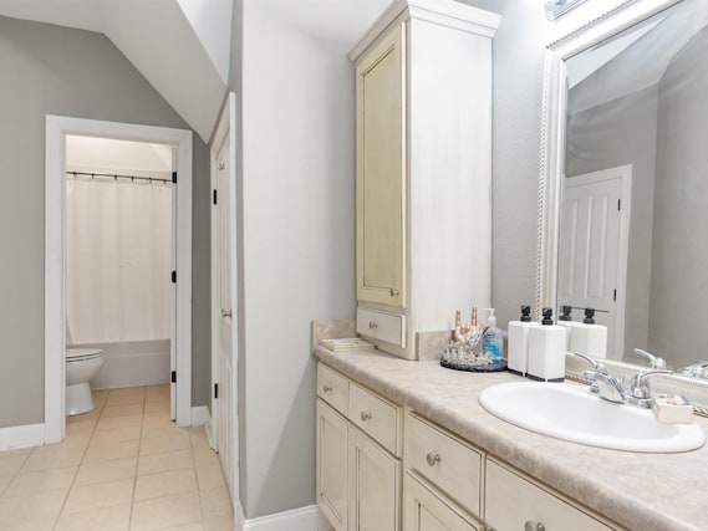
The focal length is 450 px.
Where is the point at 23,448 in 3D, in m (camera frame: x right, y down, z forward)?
(-2.07, 1.15, 2.84)

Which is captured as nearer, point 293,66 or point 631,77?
point 631,77

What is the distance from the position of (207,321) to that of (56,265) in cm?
102

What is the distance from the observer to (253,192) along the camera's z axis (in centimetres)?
185

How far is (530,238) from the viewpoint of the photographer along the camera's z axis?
1573 millimetres

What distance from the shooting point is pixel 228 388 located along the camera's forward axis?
91.1 inches

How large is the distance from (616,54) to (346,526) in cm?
177

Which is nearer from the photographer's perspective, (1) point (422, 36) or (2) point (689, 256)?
(2) point (689, 256)

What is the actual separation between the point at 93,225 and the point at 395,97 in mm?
3634

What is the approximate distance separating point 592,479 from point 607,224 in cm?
82

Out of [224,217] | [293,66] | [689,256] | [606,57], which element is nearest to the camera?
[689,256]

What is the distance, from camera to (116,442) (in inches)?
116

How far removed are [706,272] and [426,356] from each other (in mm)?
855

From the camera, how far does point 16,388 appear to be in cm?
287

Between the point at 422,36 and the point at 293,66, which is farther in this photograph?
the point at 293,66

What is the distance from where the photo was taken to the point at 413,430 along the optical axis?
1230mm

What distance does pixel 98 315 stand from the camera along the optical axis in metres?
4.21

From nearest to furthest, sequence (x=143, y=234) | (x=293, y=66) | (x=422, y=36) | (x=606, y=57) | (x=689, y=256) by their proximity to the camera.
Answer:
(x=689, y=256) → (x=606, y=57) → (x=422, y=36) → (x=293, y=66) → (x=143, y=234)

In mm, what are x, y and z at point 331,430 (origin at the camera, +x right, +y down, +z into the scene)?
(-88, 652, 1776)

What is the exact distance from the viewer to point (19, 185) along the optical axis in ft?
9.41

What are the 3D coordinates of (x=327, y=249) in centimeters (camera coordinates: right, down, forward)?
(-11, -7, 197)

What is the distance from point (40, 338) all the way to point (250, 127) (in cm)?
219

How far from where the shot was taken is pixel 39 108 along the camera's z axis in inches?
115
